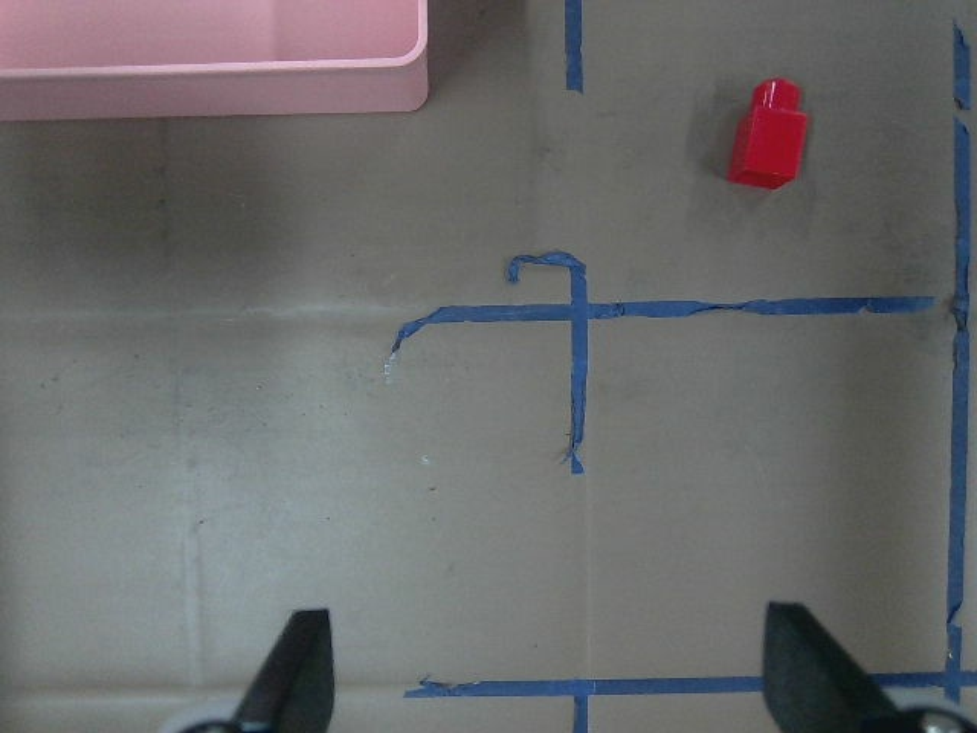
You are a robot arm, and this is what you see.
> is the red block seen at (768, 148) on the gripper's right side
(Y/N)
Y
> From the hand camera, give the red block seen at (768, 148)'s vertical offset from the gripper centerline. (Unit: centimeters)
15.4 cm up
> How far must the jaws travel forward to reach the level of the red block seen at (768, 148), in centimeters?
26.5 cm
